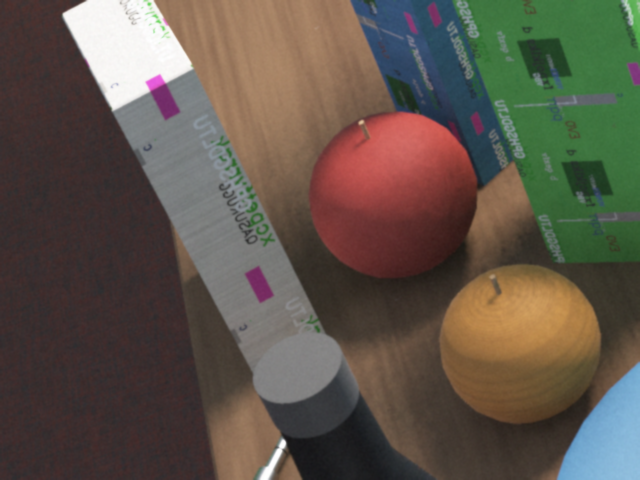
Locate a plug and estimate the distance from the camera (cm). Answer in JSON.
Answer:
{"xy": [273, 462], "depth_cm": 96.9}

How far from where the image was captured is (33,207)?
255.9 cm

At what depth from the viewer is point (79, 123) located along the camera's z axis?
2.653 metres

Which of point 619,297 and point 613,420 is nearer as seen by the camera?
point 613,420

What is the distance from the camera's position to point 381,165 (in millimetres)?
992

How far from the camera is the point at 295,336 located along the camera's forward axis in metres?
0.686

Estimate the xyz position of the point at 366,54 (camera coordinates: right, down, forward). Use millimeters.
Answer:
(26, -103, 1183)

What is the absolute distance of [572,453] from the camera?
0.901m

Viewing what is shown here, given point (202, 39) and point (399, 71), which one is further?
point (202, 39)

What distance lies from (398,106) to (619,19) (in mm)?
212

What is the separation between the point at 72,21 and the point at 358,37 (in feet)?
0.842

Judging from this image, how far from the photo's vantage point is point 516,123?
3.118ft

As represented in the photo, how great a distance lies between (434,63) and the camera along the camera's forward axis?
1.016 m

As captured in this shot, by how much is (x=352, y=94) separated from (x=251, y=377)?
205 mm

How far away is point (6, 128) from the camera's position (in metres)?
2.701

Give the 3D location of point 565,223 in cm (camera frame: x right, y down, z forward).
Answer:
(11.4, -0.8, 98.8)

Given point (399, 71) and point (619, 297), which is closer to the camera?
point (619, 297)

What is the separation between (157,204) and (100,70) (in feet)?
5.051
